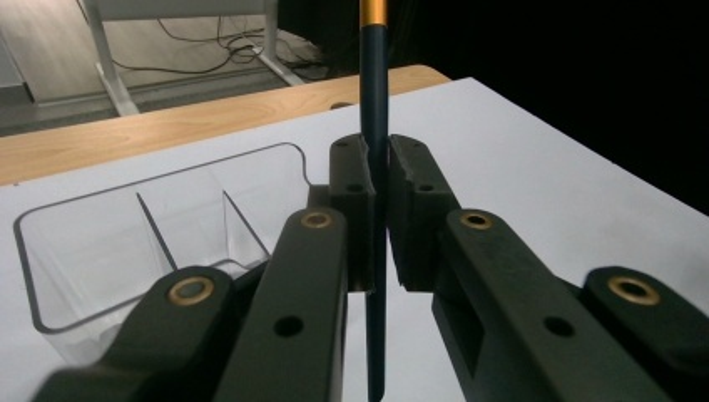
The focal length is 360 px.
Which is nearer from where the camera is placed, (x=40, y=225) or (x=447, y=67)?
(x=40, y=225)

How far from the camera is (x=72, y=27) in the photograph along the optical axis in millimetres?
1874

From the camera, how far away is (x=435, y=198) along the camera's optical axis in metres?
0.08

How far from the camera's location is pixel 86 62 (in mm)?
1655

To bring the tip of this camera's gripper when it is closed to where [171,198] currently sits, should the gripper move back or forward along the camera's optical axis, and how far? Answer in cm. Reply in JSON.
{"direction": "forward", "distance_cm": 7.4}

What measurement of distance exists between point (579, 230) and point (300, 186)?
0.993ft

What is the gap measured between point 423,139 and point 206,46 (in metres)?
1.97

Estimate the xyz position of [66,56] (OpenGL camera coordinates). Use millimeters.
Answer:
(-1329, 668, -1659)

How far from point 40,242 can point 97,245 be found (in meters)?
0.02

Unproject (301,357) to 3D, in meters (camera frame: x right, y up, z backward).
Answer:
(-0.007, -0.021, -0.049)

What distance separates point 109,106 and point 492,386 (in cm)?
177.4

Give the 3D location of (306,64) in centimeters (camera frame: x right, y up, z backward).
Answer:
(-27.1, 77.6, -206.0)

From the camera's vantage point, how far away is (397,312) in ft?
0.85

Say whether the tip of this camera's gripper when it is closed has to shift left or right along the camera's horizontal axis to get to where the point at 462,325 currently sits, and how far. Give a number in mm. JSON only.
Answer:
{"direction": "right", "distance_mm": 18}

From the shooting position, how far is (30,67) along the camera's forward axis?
1538 mm

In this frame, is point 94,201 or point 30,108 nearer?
point 94,201

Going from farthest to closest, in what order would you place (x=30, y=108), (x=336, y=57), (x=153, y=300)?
(x=336, y=57)
(x=30, y=108)
(x=153, y=300)

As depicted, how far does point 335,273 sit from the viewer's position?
0.212 feet

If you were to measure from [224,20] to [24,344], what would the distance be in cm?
245.2

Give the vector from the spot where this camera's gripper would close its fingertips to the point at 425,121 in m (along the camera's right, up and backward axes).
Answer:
(0.087, 0.098, -0.361)

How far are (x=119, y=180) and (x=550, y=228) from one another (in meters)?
0.40

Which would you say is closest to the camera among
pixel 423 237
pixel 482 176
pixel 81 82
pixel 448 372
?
pixel 423 237

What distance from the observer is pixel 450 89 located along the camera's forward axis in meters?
0.55

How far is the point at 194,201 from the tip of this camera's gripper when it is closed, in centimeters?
12.4

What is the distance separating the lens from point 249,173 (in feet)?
0.68

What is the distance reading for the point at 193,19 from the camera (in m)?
2.19

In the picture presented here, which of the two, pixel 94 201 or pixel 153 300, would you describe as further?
pixel 94 201
